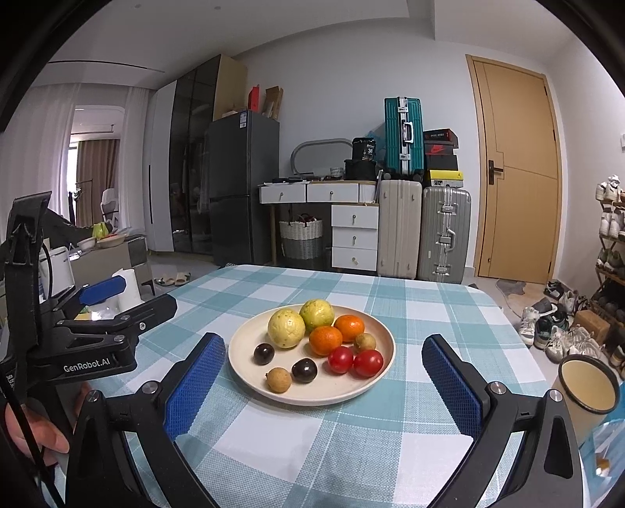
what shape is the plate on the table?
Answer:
The plate is round.
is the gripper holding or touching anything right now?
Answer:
No, the jaws are open and there's nothing between them that they're touching.
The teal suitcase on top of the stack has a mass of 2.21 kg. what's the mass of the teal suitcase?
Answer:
2.21 kg
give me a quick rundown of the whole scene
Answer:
A table with a checked cloth is in front of the gripper, with a plate of assorted fruit on it. Behind it are a dark fridge, a white desk with drawers and some stacked suitcases. There's a wooden door on the right with a lot of shoes near it.
Does the checked table at pixel <429, 305> appear deeper in the image than the spot at pixel <145, 260>? (yes/no)
Answer:
no
Is distance camera to the spot at pixel <201, 89> smaller than 1 m? (yes/no)
Answer:
no
